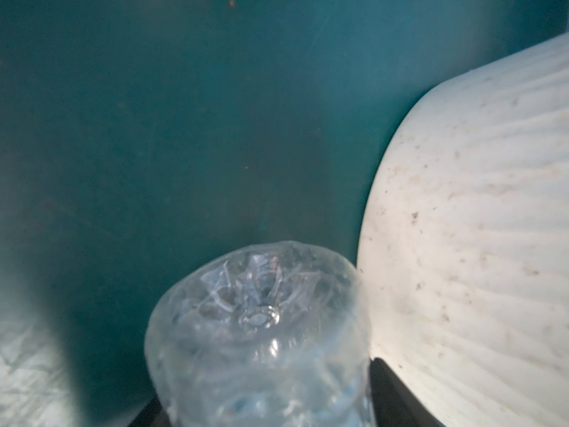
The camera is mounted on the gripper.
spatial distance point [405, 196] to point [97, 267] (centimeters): 11.9
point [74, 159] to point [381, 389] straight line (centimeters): 11.0
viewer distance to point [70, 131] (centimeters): 6.5
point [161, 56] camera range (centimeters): 7.5
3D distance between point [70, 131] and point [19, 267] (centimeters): 3.6
